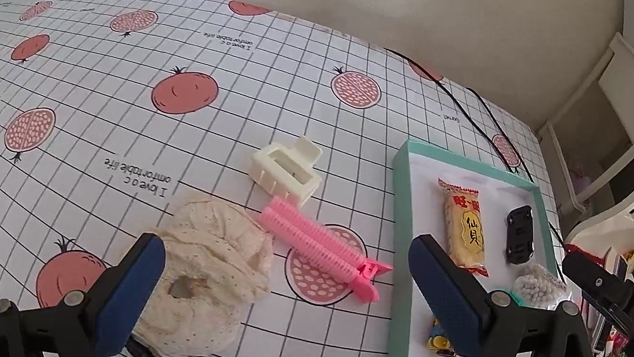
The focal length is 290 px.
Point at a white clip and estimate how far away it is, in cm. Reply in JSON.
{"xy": [287, 172], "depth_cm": 22.1}
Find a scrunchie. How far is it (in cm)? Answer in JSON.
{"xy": [210, 274], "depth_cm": 15.6}
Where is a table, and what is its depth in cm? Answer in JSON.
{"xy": [96, 93], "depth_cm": 26.5}
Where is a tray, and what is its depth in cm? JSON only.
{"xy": [401, 207], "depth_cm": 24.1}
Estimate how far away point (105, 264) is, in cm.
17.8
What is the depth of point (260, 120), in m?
0.286
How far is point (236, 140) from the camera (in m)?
0.266
